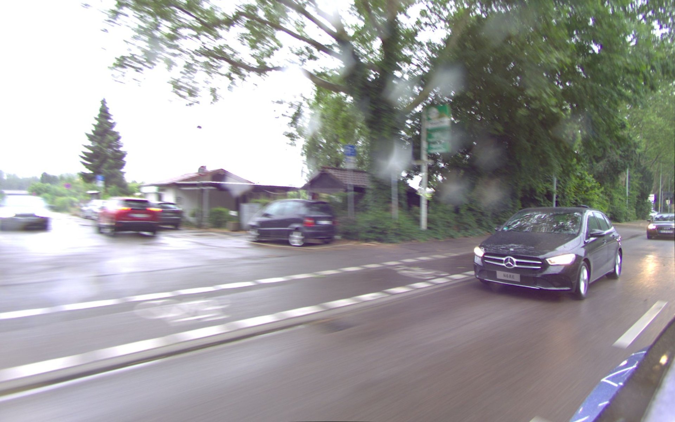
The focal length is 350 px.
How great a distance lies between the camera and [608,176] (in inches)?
1353

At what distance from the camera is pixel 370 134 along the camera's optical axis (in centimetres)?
1356

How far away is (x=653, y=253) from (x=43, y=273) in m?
16.7

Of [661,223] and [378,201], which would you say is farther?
[661,223]

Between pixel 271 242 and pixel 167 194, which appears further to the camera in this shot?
pixel 167 194

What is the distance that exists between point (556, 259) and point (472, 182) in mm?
11621

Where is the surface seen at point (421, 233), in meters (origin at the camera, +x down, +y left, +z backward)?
(0.97, -3.36, -13.28)

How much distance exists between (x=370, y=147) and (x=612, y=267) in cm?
821

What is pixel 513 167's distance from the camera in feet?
58.2

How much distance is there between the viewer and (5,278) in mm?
5457

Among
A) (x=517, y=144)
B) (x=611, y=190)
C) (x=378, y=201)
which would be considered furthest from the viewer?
(x=611, y=190)

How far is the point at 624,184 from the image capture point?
1620 inches

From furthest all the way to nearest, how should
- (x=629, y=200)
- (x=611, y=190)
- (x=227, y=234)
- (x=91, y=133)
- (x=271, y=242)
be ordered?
(x=629, y=200)
(x=611, y=190)
(x=91, y=133)
(x=227, y=234)
(x=271, y=242)

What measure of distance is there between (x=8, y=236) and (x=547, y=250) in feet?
49.2

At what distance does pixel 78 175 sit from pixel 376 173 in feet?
97.5

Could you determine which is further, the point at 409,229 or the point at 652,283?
the point at 409,229

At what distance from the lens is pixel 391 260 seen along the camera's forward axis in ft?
28.5

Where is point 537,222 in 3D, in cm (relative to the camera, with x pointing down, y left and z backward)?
(36, -479, -818)

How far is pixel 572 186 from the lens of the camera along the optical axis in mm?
24418

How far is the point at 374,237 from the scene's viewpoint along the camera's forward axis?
12428 millimetres

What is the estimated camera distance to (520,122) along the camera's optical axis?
54.3 feet

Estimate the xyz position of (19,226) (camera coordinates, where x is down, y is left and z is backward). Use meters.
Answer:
(0.84, 14.08, -15.65)

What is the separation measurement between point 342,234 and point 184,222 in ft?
40.1
